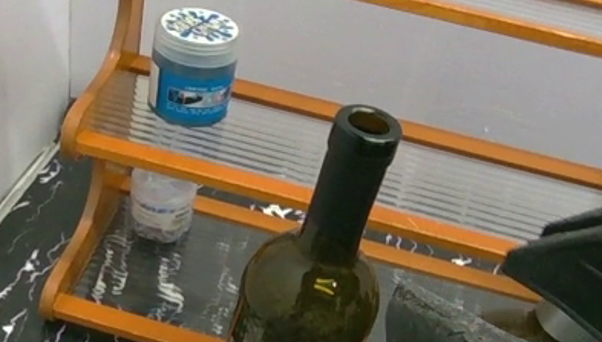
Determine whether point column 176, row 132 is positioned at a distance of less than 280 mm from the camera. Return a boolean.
False
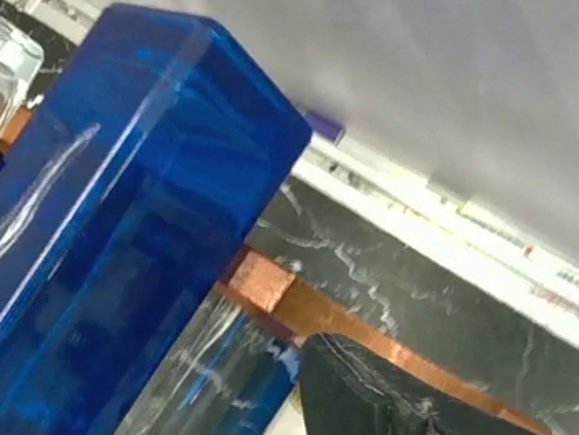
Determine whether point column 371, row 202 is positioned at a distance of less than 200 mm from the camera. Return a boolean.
False
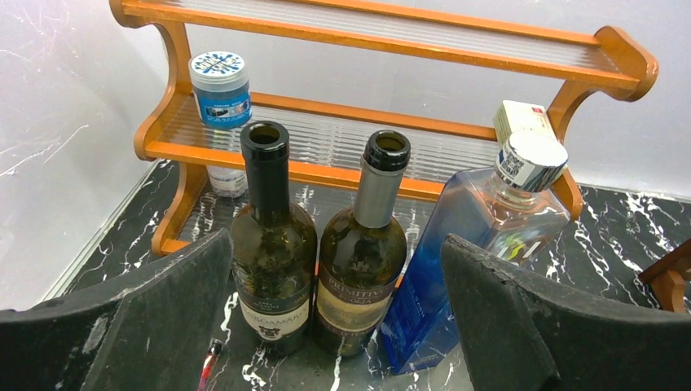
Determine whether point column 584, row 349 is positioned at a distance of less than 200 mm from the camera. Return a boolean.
True
